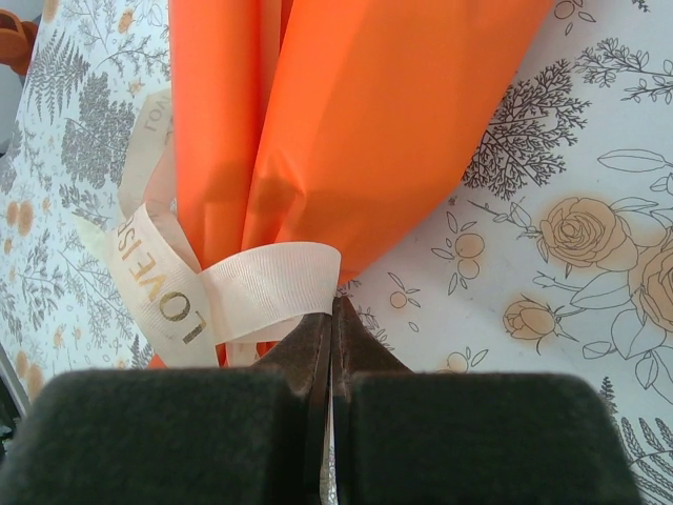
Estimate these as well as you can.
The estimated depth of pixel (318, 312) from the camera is 12.3 cm.
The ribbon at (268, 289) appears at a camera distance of 12.8 cm.
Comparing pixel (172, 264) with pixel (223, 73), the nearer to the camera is pixel (172, 264).
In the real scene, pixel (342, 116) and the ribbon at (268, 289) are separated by 6.4 cm, point to point.
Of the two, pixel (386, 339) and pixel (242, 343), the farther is pixel (386, 339).
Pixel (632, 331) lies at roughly 14.6 cm from the camera.
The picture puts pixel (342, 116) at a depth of 14.2 cm.
